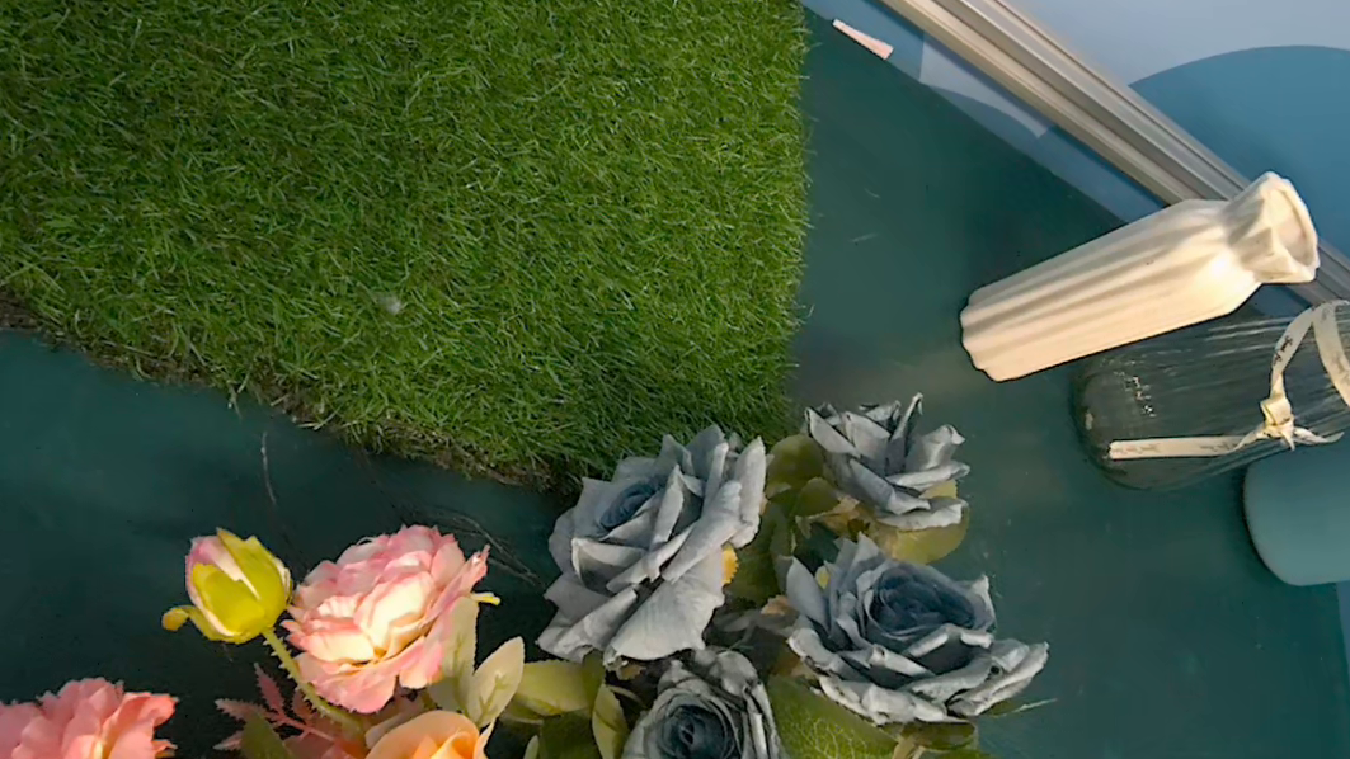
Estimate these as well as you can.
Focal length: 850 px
Does dragging the white ribbed vase leftward take it away from the middle of the image?
Answer:
no
Measuring sideways from the white ribbed vase, which edge of the frame, right or left, could a ruler reach in the shortest distance?
Answer:
right
